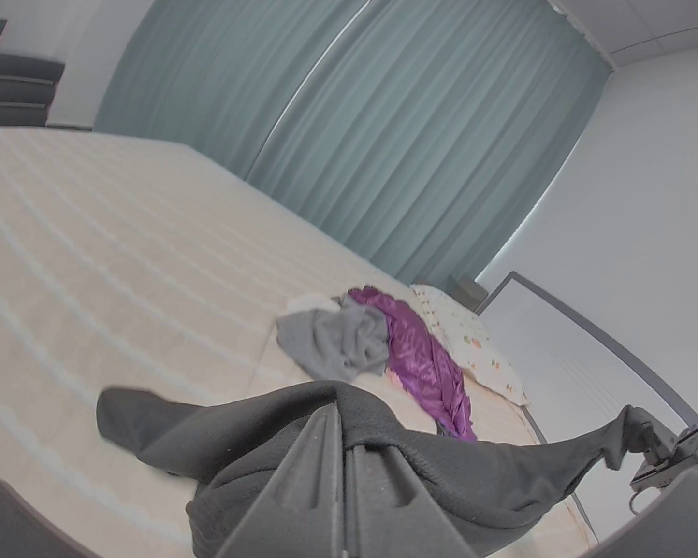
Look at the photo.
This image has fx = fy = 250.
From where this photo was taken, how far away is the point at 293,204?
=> about 155.9 cm
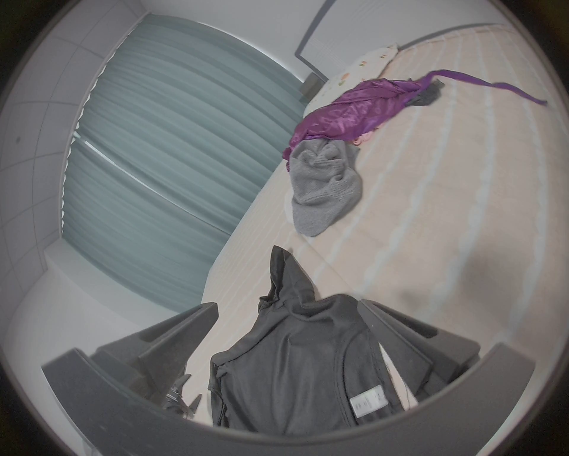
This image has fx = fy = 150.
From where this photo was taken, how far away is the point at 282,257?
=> about 31.7 cm
